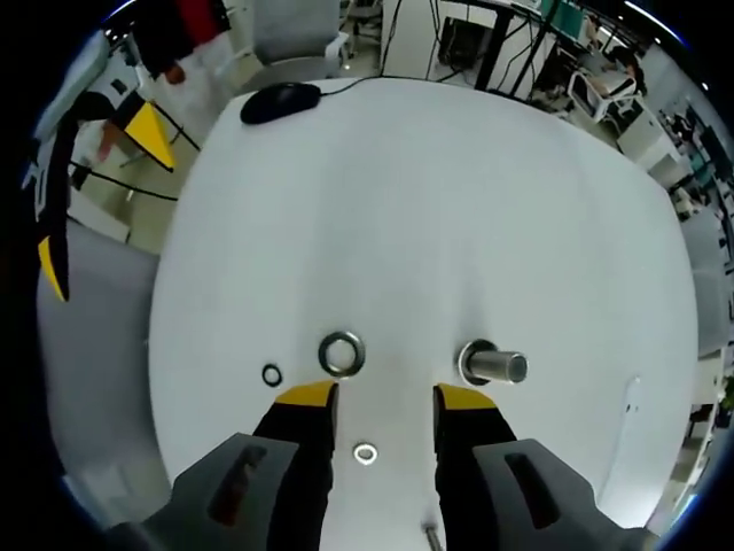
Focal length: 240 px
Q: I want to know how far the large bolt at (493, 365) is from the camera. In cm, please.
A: ~12.7 cm
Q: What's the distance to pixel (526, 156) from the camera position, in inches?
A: ~9.3 in
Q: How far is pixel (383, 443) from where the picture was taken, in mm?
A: ~161 mm
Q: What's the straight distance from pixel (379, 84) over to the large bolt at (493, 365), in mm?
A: ~365 mm
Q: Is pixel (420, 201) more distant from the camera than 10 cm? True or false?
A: true
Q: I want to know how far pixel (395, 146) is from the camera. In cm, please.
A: ~23.0 cm
